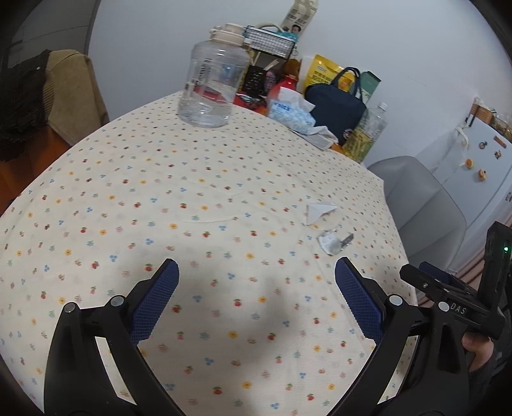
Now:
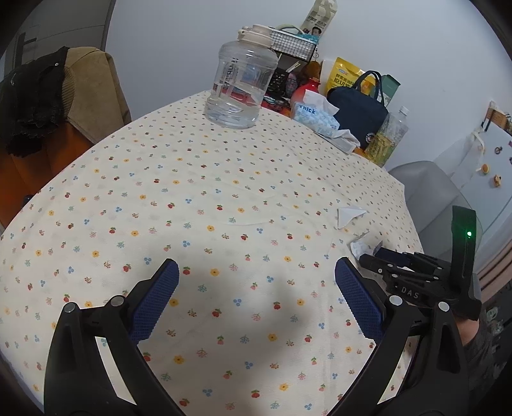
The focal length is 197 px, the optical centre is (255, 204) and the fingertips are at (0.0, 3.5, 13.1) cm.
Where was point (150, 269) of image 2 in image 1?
[116, 266]
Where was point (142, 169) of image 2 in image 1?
[112, 170]
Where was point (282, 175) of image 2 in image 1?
[250, 172]
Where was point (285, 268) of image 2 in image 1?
[247, 265]
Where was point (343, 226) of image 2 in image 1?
[313, 222]
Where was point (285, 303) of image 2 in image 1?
[253, 301]
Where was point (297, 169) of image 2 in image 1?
[266, 166]
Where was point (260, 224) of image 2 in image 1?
[224, 222]
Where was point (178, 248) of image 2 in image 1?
[141, 245]
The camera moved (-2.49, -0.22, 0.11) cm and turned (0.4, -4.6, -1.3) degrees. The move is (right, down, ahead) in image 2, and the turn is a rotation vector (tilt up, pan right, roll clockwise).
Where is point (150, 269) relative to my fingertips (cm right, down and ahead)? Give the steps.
In image 1: (116, 266)
Lens distortion: too large to triangulate
Depth by eye: about 15.0 cm
Right of the camera: about -9.3 cm
Down from the camera: about 5.7 cm
From the fingertips = (right, down, depth) - fingertips = (-9.3, 5.7, 15.0) - (0.0, 3.5, 13.1) = (-9.3, 2.2, 1.9) cm
Between the fingers? no
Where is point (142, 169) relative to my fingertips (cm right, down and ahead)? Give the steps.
In image 1: (112, 170)
Lens distortion: too large to triangulate
Depth by eye: about 22.7 cm
Right of the camera: about -15.1 cm
Down from the camera: about -4.7 cm
From the fingertips = (right, down, depth) - fingertips = (-15.1, -4.7, 22.7) - (0.0, 3.5, 13.1) = (-15.1, -8.2, 9.6) cm
Between the fingers? no
